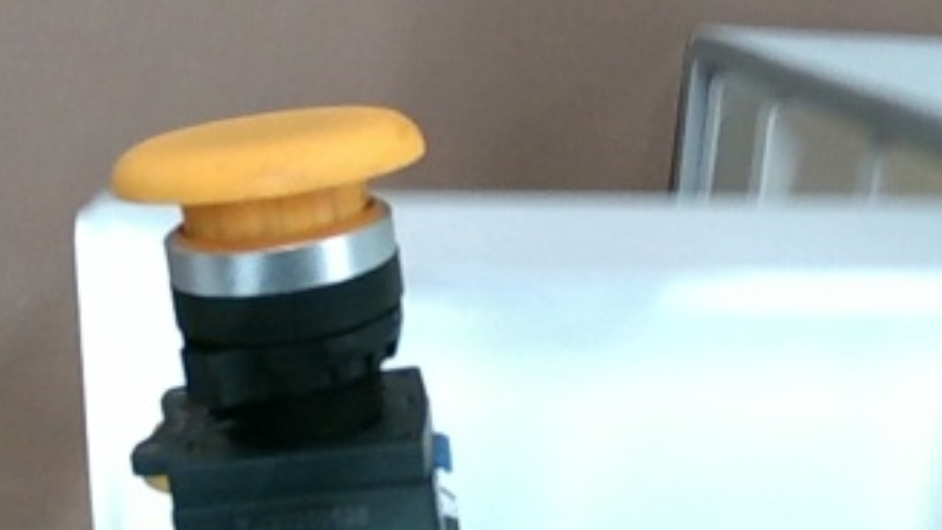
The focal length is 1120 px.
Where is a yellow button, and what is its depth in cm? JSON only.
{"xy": [260, 182], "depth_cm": 13.4}
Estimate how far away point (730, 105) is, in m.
0.406
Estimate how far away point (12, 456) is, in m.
0.485
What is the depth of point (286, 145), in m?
0.136
